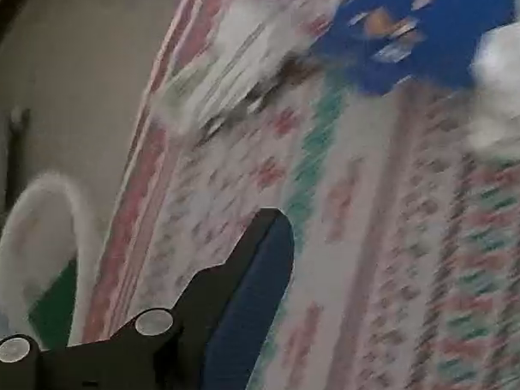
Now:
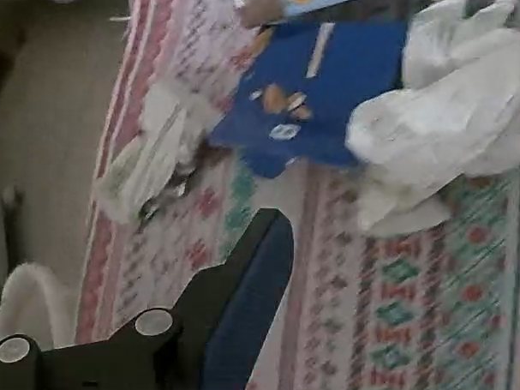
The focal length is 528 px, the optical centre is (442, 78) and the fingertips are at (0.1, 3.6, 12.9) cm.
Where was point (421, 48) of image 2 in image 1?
out of view
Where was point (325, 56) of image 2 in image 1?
out of view
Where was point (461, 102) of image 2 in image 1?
out of view
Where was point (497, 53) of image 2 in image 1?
out of view
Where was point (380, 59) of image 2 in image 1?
out of view
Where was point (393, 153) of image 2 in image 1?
out of view
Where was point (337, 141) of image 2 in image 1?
[461, 63]
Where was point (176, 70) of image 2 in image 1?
out of view
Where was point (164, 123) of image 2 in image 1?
[244, 39]
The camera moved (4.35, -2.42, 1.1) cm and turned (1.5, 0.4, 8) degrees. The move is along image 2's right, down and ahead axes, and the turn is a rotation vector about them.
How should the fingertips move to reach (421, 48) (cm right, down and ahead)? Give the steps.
In image 1: out of view, so can't triangulate
Depth by eye ≈ 19.5 cm
Right of the camera = (x - centre x) × depth / focal length = (421 - 442) × 19.5 / 528 = -0.8 cm
Down from the camera = (y - centre y) × depth / focal length = (48 - 78) × 19.5 / 528 = -1.1 cm
Offset = (right, down, depth) - fingertips = (-0.8, -1.1, 19.5) - (0.1, 3.6, 12.9) = (-0.9, -4.7, 6.6) cm
Between the fingers? no
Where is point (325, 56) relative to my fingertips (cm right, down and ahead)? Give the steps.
In image 1: out of view, so can't triangulate
Depth by eye ≈ 23.4 cm
Right of the camera = (x - centre x) × depth / focal length = (325 - 442) × 23.4 / 528 = -5.2 cm
Down from the camera = (y - centre y) × depth / focal length = (56 - 78) × 23.4 / 528 = -1.0 cm
Offset = (right, down, depth) - fingertips = (-5.2, -1.0, 23.4) - (0.1, 3.6, 12.9) = (-5.3, -4.6, 10.5) cm
Between the fingers? no
